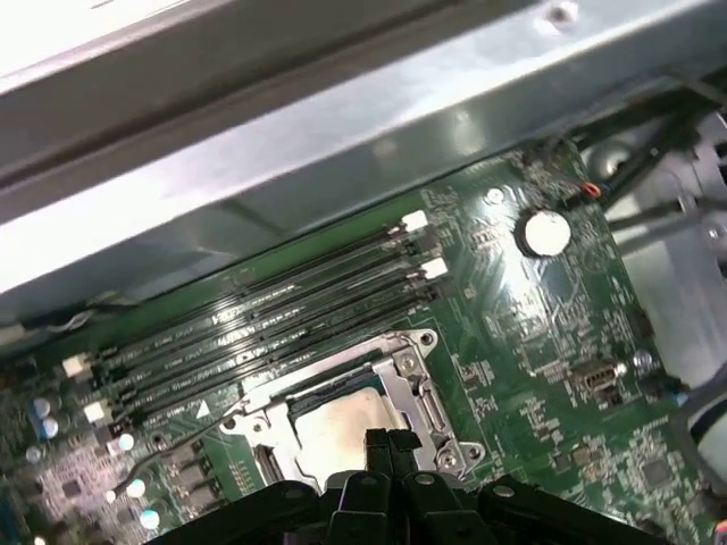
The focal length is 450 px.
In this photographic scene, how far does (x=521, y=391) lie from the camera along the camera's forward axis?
0.663ft

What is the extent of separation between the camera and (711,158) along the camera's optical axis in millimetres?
210

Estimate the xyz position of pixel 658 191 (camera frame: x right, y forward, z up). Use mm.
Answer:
(146, 220, 43)

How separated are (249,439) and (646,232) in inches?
8.31

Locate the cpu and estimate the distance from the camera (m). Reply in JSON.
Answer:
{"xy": [337, 427], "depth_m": 0.191}

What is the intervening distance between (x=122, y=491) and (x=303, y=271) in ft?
0.411

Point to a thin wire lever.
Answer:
[187, 436]

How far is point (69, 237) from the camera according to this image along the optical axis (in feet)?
0.157

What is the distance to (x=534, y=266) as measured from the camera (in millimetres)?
201

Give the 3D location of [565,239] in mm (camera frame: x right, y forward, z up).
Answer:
(89, 195, 17)

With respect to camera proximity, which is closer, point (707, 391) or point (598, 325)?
point (707, 391)

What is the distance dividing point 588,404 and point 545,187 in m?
0.100

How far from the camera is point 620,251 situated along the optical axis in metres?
0.218

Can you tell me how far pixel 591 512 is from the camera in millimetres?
97

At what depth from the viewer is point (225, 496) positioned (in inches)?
7.78

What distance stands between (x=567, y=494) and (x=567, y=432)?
2.9 cm

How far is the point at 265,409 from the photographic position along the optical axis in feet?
0.630

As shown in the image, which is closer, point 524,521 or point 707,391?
point 524,521

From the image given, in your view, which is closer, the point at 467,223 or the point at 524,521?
the point at 524,521
